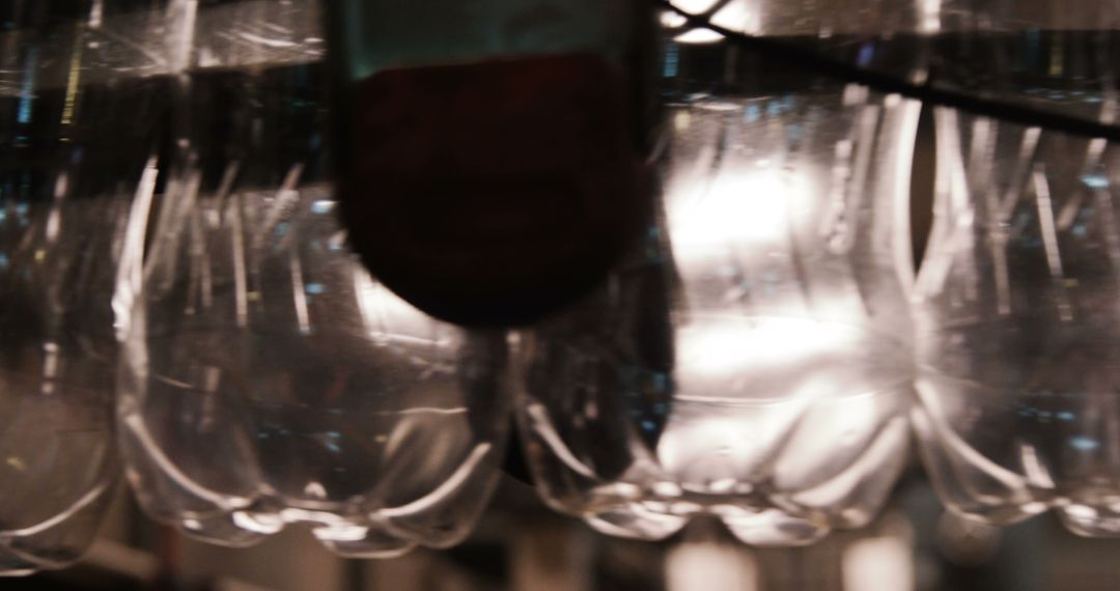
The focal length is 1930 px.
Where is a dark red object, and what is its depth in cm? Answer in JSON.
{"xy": [492, 183], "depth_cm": 15.7}
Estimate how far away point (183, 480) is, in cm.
21.8
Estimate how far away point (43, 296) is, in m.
0.231
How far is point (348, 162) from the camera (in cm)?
16.3
